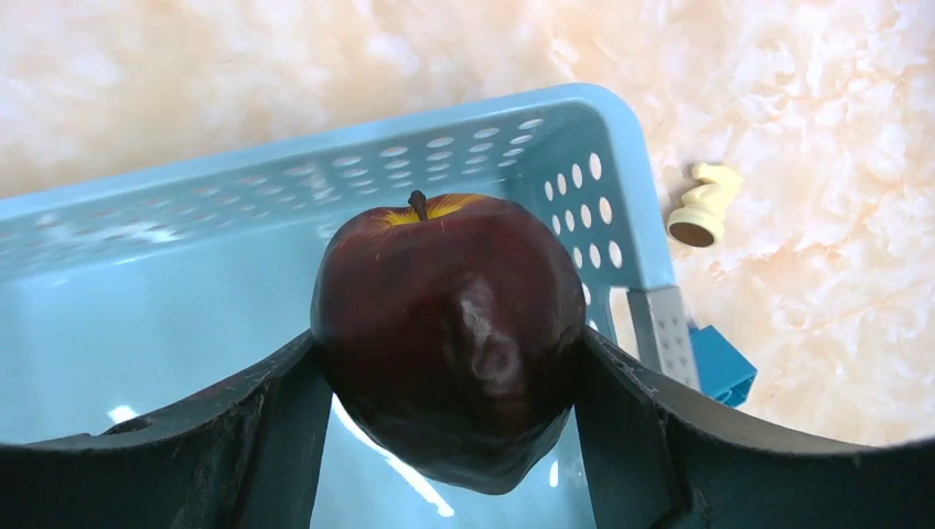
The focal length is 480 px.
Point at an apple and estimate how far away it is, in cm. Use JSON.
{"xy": [449, 298], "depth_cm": 9.9}
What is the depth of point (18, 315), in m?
0.20
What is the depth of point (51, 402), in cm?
20.5
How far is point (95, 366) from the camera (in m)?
0.21
